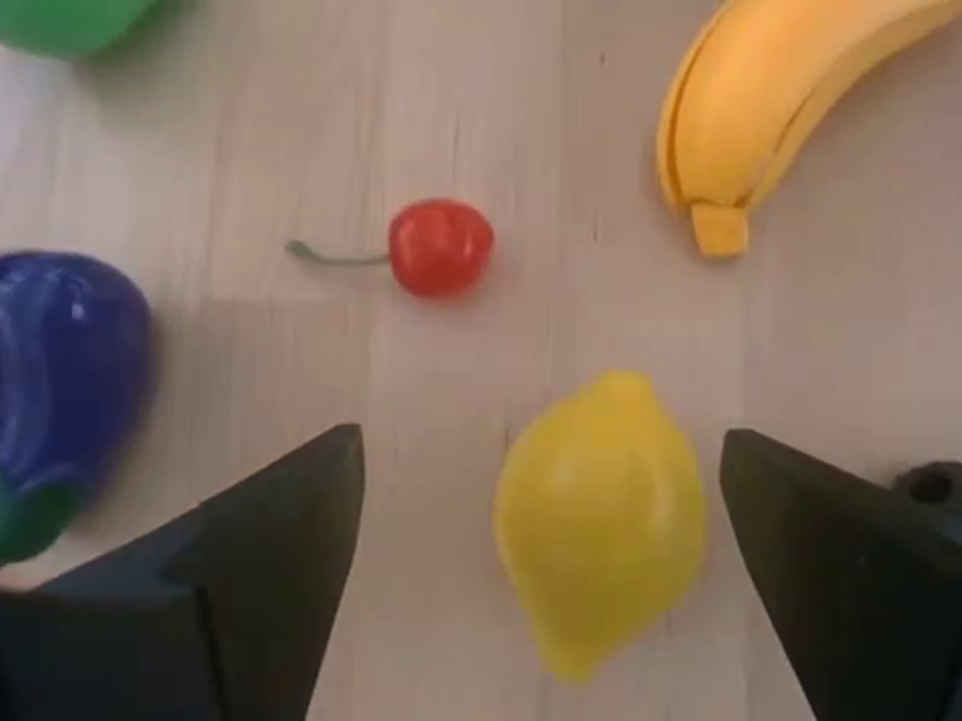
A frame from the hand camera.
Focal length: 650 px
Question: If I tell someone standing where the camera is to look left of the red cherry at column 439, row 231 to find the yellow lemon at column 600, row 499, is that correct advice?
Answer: no

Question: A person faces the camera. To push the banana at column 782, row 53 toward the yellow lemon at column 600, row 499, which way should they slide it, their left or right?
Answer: right

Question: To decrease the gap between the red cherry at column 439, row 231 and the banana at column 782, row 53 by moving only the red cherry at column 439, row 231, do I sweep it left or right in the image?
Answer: right

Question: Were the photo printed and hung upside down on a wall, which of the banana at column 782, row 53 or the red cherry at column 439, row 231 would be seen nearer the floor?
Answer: the banana

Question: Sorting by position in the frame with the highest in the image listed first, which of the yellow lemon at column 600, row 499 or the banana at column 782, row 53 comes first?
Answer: the banana

